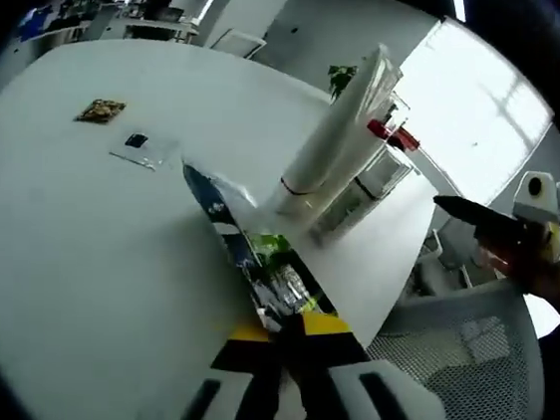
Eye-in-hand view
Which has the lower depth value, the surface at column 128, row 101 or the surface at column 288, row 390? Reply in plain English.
The surface at column 288, row 390.
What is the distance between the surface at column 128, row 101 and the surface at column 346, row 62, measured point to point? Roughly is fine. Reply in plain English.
That's roughly 2792 millimetres.
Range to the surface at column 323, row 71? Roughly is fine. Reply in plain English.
The depth is 2353 millimetres.
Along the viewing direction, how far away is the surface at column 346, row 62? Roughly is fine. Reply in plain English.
2123 millimetres, roughly.
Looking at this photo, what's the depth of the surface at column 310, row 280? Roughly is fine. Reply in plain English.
It's 176 millimetres away.
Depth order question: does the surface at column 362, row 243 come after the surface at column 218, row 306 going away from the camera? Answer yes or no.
Yes
